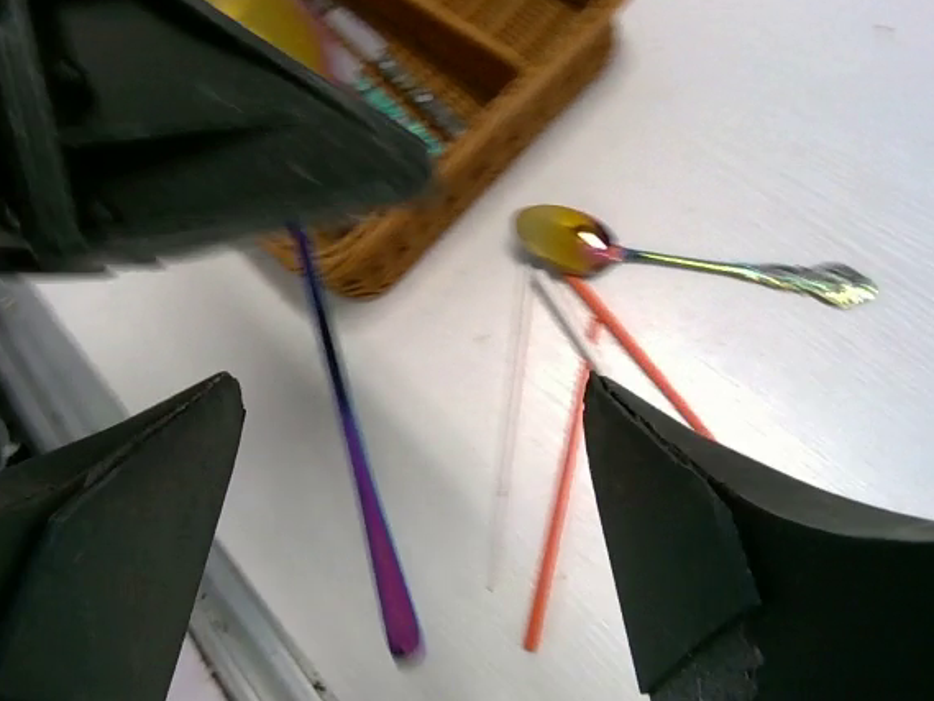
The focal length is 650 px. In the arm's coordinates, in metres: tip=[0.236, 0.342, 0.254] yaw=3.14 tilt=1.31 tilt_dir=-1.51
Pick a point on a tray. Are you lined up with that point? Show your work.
Tray: at (494, 7)
Spot straight below the gripper: (523, 514)
Gap right in the picture ≈ -0.002 m
Gap up in the picture ≈ 0.365 m
Picture right, in the arm's axes = (cos(yaw), sin(yaw)) = (cos(3.14), sin(3.14)) = (-1.000, 0.002)
Picture up, in the arm's axes = (-sin(yaw), cos(yaw)) = (-0.002, -1.000)
Move = gap right × picture right + gap up × picture up = -0.002 × (-1.000, 0.002) + 0.365 × (-0.002, -1.000) = (0.001, -0.365) m
Goal = tip + move = (0.236, 0.342) + (0.001, -0.365) = (0.237, -0.023) m
Distance to move = √(0.001² + (-0.365)²) = 0.365 m
Lined up (within 0.02 m)? 0.365 ≥ 0.02, so no
